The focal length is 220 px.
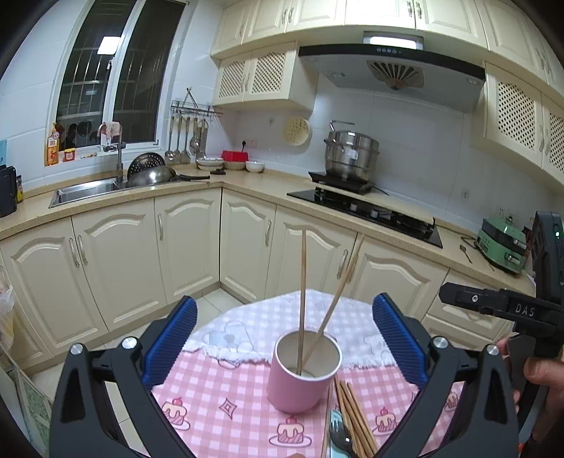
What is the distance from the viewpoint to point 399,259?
75.2cm

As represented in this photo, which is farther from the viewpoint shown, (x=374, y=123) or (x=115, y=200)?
(x=374, y=123)

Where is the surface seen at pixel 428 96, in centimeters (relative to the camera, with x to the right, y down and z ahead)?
(83.6, -81.2, 85.1)

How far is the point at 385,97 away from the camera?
1.054 meters

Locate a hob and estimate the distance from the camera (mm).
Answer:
(370, 211), 899 mm

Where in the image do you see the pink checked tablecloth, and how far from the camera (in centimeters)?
[225, 415], 21.0 centimeters

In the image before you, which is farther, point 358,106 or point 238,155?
point 238,155

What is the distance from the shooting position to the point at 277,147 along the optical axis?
1.606 m

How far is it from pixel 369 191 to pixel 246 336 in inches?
40.82

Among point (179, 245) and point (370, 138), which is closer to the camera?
point (370, 138)

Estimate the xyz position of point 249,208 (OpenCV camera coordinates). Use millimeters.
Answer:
(-183, -148, 1136)

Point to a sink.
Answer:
(84, 192)

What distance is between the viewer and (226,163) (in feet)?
5.351

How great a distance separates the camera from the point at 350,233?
85.1 centimetres

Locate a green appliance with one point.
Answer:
[500,246]

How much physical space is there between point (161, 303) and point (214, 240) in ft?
1.709

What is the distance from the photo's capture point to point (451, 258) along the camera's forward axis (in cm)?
62.9

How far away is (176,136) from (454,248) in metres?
1.857

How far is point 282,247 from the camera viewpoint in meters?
1.076

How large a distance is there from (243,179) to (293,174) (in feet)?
1.469

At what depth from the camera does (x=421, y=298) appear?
72.2cm

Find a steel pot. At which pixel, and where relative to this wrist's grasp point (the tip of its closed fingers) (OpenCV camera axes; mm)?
(352, 153), offset (329, -431, 825)

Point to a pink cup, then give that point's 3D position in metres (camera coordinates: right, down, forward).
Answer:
[299,384], at (0.017, 0.160, 0.194)
